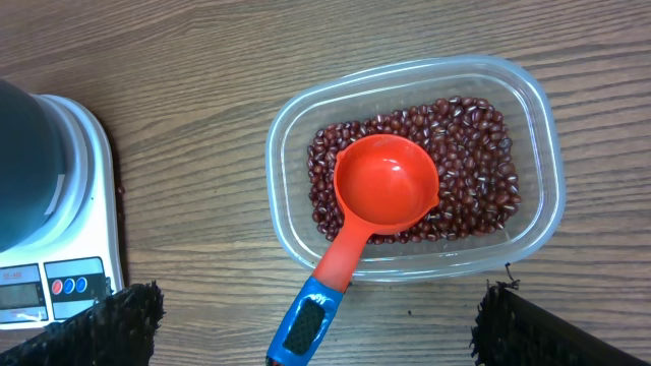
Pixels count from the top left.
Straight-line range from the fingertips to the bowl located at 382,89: 139 millimeters.
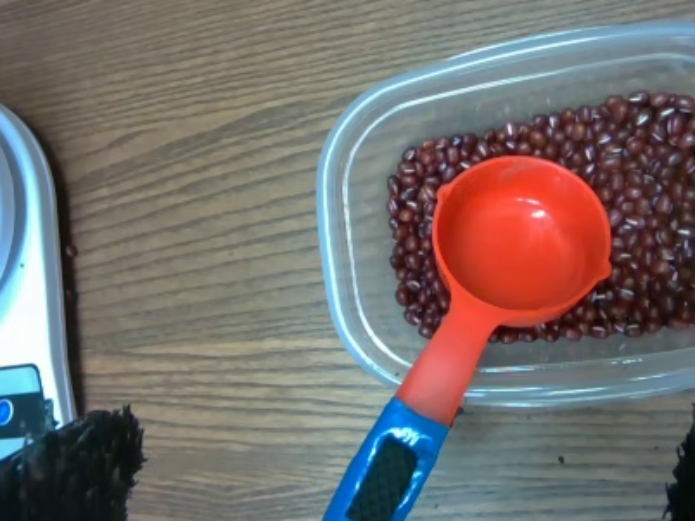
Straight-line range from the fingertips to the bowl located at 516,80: 140 millimeters.
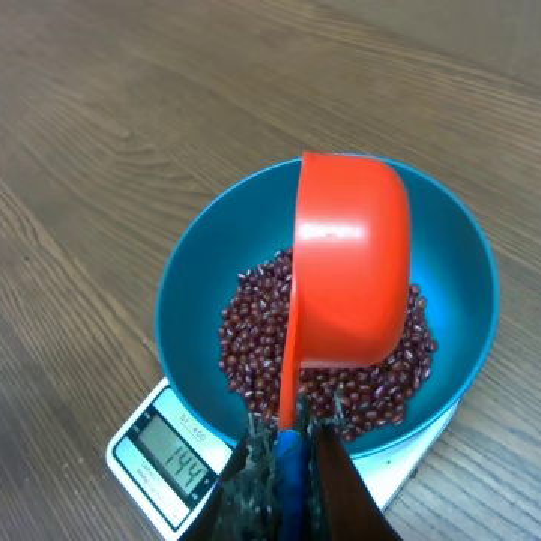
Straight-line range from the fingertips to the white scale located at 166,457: 234 millimeters.
